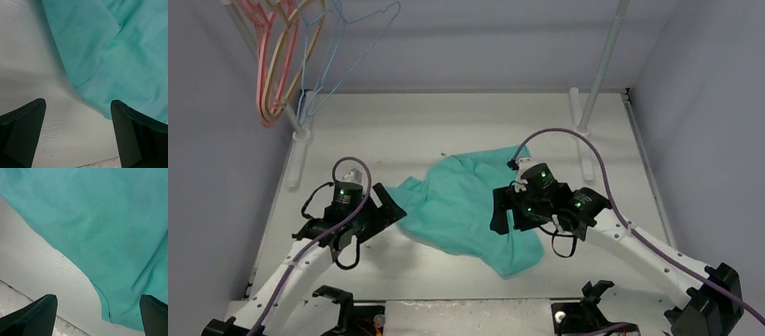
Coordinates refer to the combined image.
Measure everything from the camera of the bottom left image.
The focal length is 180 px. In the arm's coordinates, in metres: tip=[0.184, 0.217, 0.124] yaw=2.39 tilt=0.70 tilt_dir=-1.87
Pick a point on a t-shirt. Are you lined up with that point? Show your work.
T-shirt: at (113, 223)
Where the gripper would land if it went straight down: (121, 275)
Offset right in the image ≈ -0.012 m
Offset up in the image ≈ 0.061 m
Image right, in the arm's axes = (cos(yaw), sin(yaw)) = (cos(2.39), sin(2.39)) = (-0.731, 0.683)
Image up, in the arm's axes = (-sin(yaw), cos(yaw)) = (-0.683, -0.731)
Move = offset right × image right + offset up × image up = -0.012 × (-0.731, 0.683) + 0.061 × (-0.683, -0.731) = (-0.033, -0.053) m
Goal = tip + move = (0.184, 0.217) + (-0.033, -0.053) = (0.151, 0.164) m
Length of the move = √((-0.033)² + (-0.053)²) = 0.062 m
Lined up (within 0.02 m)? 0.062 ≥ 0.02, so no
